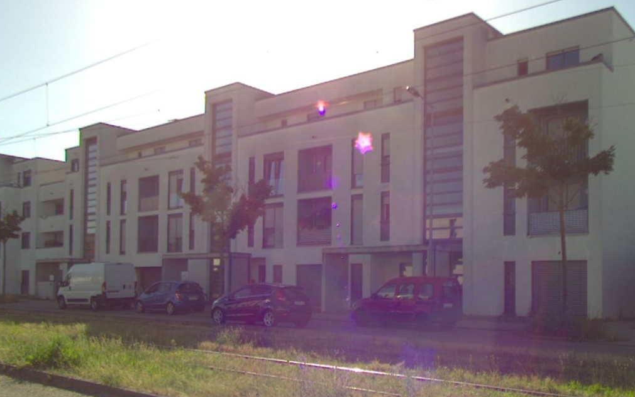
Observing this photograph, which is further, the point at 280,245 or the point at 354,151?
the point at 280,245

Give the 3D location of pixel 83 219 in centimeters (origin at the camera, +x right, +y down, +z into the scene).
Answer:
(-1834, 163, 5000)

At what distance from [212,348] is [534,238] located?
16.4 metres

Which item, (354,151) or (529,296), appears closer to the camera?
(529,296)

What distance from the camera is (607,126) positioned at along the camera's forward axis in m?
24.8

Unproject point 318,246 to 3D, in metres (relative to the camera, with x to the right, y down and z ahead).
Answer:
(0.06, 2.51, 33.14)

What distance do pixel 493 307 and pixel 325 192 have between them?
1103cm

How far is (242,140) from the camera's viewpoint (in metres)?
38.1

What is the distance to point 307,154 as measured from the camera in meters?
35.5

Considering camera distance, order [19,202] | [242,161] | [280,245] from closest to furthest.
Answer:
[280,245] → [242,161] → [19,202]

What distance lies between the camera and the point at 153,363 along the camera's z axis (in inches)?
352

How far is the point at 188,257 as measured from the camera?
35352mm

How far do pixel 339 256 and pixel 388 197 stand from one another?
390 centimetres

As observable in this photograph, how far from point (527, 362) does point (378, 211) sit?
19468mm

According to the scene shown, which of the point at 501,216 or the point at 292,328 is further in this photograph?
the point at 501,216

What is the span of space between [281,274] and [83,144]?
24.3 metres

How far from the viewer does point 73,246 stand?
5038cm

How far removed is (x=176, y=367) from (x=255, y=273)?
2857cm

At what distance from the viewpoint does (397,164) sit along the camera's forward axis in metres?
30.4

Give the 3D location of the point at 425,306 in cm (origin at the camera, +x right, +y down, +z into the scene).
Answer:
(347, 333, 1974)

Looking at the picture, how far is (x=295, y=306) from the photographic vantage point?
1918 centimetres

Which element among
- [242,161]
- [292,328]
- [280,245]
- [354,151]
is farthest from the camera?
[242,161]

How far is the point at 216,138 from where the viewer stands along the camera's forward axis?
40.8 meters
